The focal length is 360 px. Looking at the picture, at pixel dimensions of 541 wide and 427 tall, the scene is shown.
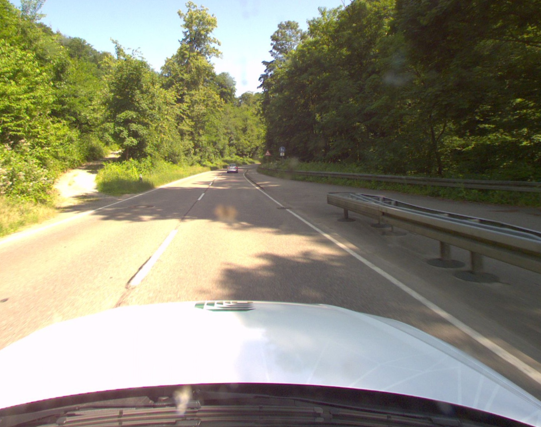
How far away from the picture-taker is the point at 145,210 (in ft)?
41.1

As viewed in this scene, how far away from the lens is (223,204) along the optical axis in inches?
562

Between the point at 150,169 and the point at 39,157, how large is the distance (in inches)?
661

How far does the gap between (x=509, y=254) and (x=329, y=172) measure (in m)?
20.5

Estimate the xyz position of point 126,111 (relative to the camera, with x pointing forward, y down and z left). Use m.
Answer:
(25.70, -7.70, 11.13)

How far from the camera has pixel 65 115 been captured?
3144cm

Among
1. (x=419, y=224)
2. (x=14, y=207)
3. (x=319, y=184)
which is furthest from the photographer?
(x=319, y=184)

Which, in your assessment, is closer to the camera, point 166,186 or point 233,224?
point 233,224

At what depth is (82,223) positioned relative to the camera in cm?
933

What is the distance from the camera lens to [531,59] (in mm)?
18239

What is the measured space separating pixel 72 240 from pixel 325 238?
5299mm

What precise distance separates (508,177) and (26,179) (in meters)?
18.6

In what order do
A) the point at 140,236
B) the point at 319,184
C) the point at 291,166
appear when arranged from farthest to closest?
the point at 291,166 > the point at 319,184 > the point at 140,236

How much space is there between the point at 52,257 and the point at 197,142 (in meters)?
69.1

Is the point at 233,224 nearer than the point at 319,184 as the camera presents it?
Yes

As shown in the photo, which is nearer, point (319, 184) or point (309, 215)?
point (309, 215)

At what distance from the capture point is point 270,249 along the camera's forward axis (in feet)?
22.4

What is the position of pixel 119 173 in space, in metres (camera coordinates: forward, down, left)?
(23.77, -2.67, 10.60)

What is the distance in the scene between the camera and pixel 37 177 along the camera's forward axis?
1448 cm

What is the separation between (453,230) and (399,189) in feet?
45.6

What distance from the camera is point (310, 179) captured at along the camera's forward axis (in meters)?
26.8

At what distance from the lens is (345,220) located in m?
10.1

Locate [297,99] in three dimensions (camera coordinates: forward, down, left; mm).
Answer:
(48494, -15382, -3534)
